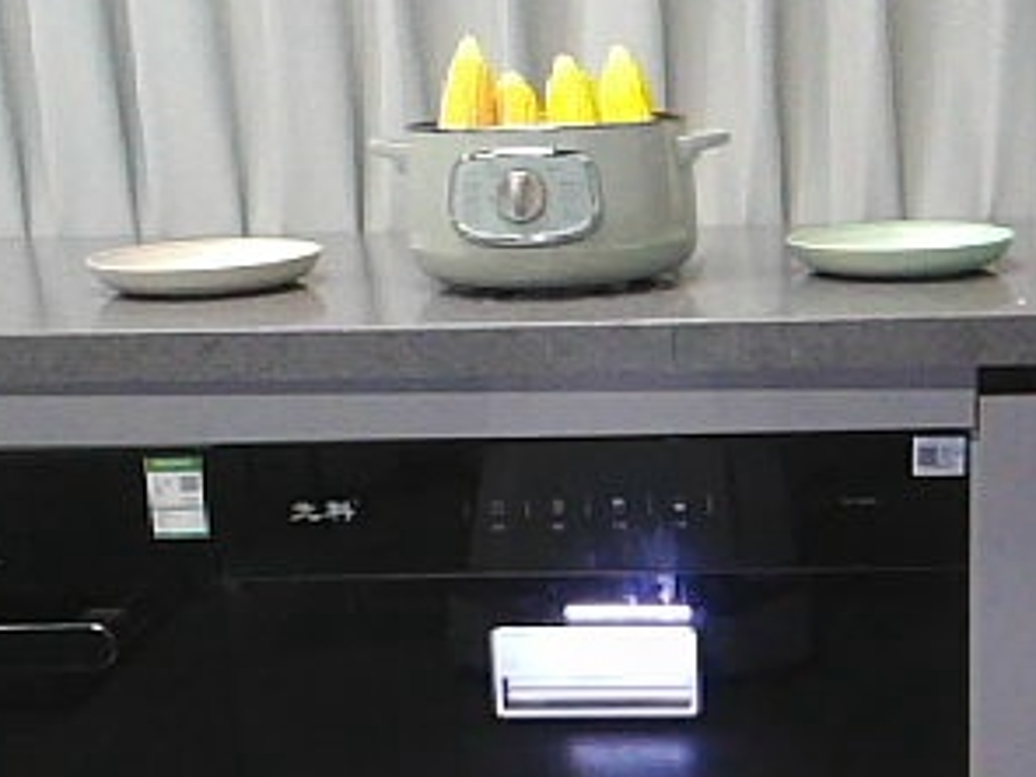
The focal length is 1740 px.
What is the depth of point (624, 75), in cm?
151.9
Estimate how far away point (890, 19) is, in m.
1.832
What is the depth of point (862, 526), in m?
1.310
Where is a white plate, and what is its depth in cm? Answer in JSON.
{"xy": [225, 274], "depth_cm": 144.6}
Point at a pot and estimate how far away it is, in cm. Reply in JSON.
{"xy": [512, 204], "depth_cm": 143.4}
